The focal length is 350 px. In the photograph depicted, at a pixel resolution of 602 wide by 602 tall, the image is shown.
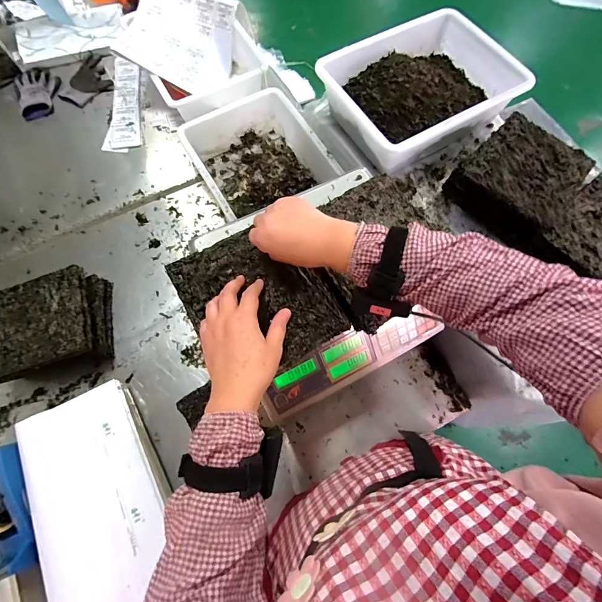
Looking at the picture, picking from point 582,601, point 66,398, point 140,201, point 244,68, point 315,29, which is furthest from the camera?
point 315,29

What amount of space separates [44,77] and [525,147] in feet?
4.104

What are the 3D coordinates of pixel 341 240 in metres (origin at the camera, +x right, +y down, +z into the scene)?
(0.045, -0.067, 0.379)

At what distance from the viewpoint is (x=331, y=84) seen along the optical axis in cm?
66.8

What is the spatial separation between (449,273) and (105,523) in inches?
27.06

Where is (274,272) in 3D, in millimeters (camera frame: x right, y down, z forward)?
(-36, -40, 482)

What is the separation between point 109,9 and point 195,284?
1.086 metres

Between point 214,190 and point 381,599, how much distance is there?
72.6cm

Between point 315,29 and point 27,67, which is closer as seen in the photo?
point 27,67

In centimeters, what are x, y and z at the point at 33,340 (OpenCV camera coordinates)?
(-50.8, 7.3, 68.4)

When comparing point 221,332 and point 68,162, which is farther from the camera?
point 68,162

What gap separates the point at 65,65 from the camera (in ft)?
3.293

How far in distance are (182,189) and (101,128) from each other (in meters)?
0.310

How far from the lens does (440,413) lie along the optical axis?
0.728 metres

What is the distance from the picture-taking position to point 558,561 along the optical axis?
20.0 cm

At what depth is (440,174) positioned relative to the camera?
711 mm

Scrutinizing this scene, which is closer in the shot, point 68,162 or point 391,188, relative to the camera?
point 391,188

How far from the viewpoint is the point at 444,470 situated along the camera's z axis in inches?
17.07

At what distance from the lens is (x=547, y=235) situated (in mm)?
578

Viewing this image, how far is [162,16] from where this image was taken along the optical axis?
0.920m

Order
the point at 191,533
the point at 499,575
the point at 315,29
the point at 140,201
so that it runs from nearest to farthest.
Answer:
the point at 499,575, the point at 191,533, the point at 140,201, the point at 315,29

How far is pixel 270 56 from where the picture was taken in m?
1.825

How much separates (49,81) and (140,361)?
869 mm
